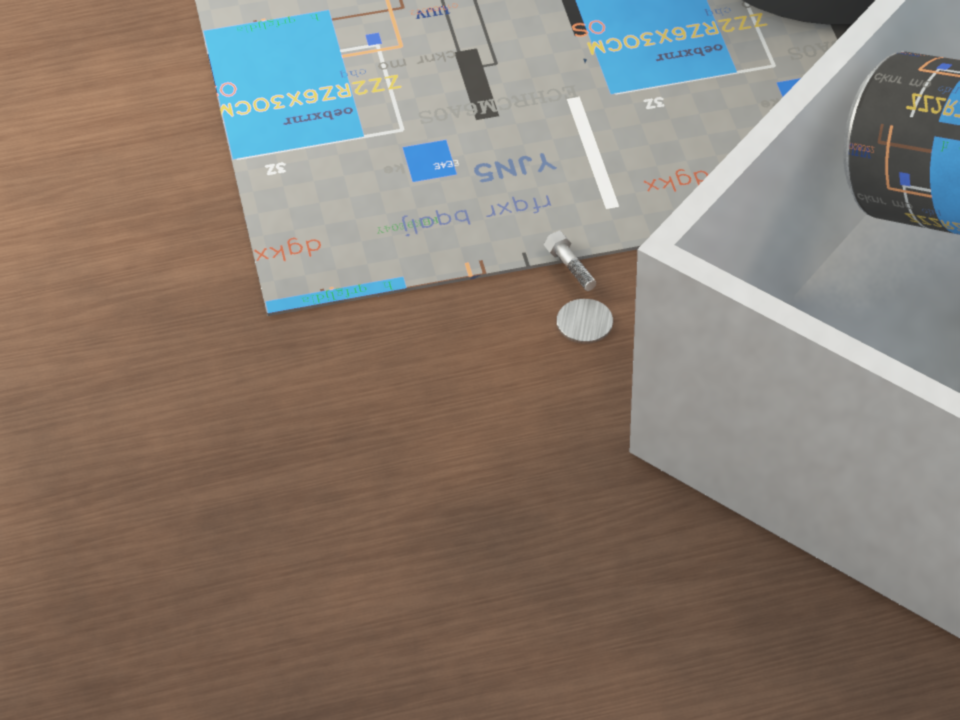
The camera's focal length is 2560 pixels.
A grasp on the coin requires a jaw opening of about 2.3 centimetres.
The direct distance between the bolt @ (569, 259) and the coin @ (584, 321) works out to 3.0 centimetres.
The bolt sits 108.5 centimetres from the camera.
